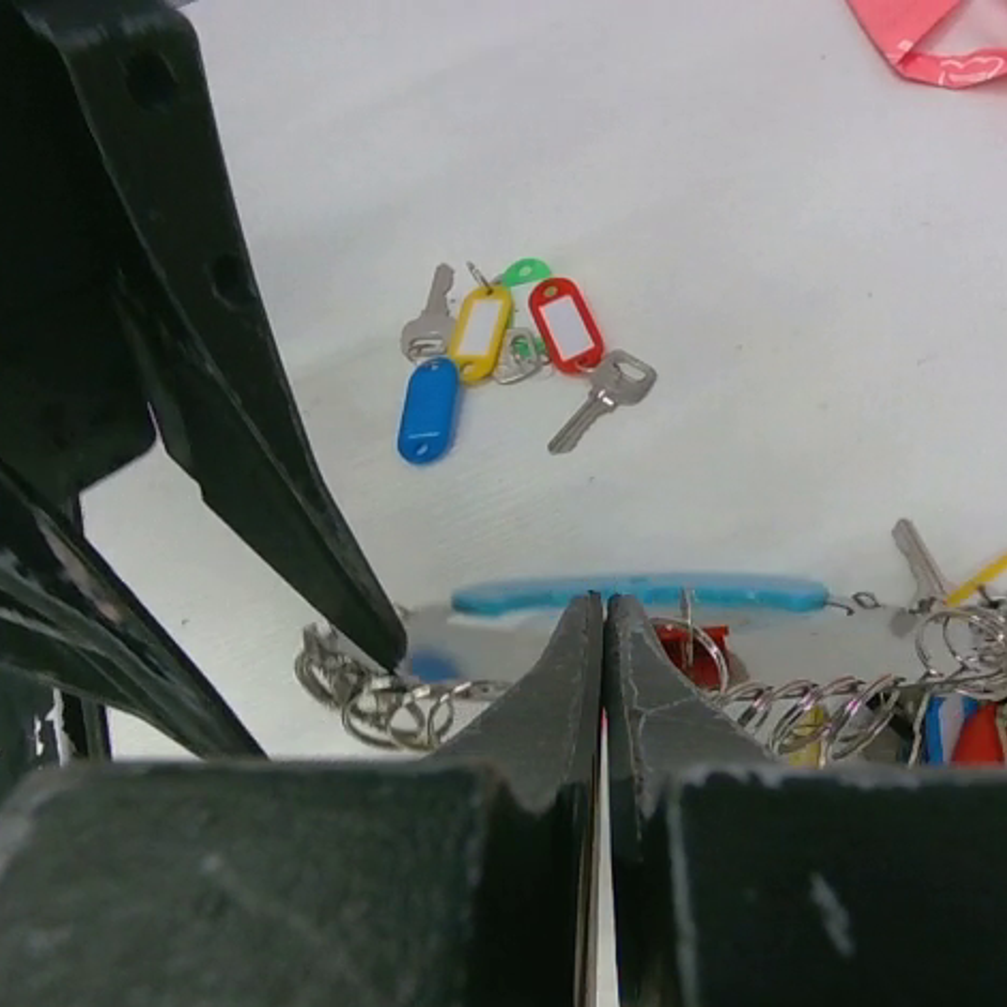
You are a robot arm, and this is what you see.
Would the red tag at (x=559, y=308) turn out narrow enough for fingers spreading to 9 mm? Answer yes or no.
no

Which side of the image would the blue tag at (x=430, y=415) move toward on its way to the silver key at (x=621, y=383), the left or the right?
right

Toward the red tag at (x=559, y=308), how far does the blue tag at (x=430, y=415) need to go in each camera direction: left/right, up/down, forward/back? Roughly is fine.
right: 49 mm; up: 46 mm; forward: 17 mm

